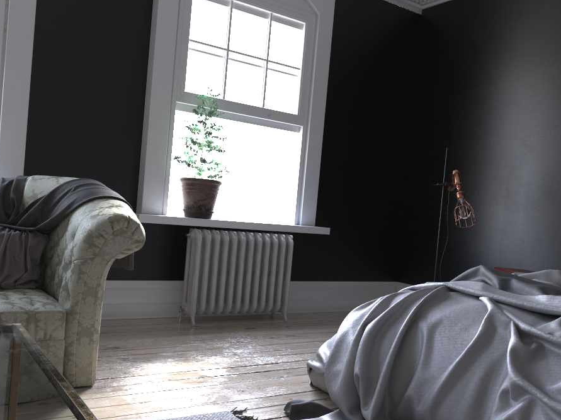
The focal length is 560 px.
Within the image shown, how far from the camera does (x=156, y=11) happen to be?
4.70m

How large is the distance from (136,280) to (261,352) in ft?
4.66

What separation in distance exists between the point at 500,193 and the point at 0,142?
4481 mm

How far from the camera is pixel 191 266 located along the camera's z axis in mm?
4789

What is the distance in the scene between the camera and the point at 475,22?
5966mm

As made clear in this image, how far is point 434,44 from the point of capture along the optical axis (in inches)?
252

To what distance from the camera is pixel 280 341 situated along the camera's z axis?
4.40m

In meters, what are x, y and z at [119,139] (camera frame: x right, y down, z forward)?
(-1.35, -0.59, 4.67)

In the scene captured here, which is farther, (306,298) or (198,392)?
(306,298)

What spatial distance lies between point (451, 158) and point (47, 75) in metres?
4.08

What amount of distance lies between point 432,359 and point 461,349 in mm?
139

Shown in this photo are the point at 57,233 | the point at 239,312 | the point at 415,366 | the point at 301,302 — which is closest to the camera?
the point at 415,366

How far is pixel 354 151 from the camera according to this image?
241 inches

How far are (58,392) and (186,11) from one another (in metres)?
4.16

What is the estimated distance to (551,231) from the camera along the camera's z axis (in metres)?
5.09

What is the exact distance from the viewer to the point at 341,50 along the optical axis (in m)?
5.96

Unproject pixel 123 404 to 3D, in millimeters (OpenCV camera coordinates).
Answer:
(-788, 975, 2755)

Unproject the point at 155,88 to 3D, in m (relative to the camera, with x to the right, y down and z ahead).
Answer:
(-1.04, -1.01, 4.69)

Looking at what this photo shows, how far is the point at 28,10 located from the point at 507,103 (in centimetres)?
436

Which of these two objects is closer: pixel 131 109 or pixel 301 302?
pixel 131 109

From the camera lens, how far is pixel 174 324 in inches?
184

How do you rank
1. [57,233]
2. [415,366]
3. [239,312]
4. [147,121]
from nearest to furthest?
1. [415,366]
2. [57,233]
3. [147,121]
4. [239,312]

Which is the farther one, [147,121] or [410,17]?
[410,17]
